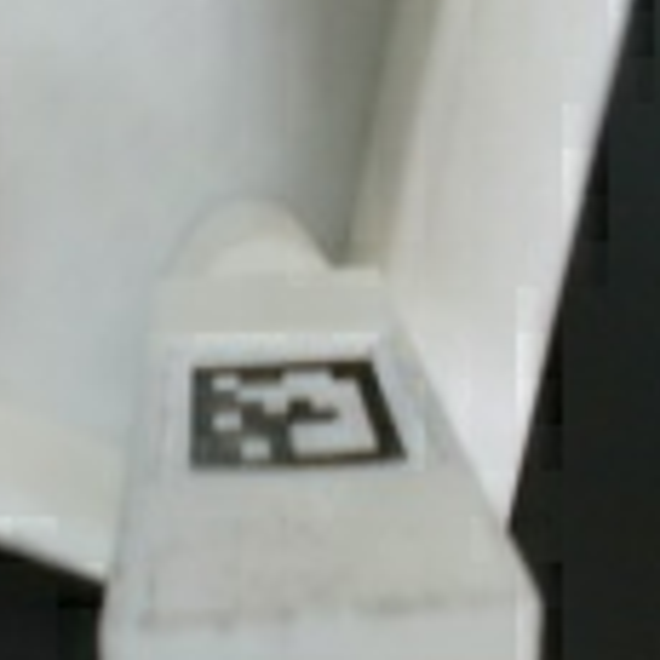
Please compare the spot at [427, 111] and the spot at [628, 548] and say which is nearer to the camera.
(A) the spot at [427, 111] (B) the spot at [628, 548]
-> A
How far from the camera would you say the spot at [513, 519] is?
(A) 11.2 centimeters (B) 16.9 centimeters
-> B
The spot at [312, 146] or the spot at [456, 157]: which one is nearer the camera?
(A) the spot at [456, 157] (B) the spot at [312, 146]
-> A
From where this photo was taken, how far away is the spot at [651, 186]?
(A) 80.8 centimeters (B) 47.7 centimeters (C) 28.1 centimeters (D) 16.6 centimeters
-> D
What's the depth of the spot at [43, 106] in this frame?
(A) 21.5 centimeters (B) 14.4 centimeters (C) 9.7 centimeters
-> B
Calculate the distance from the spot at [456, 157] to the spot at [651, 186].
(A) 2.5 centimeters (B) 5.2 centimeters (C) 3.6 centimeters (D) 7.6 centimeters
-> B
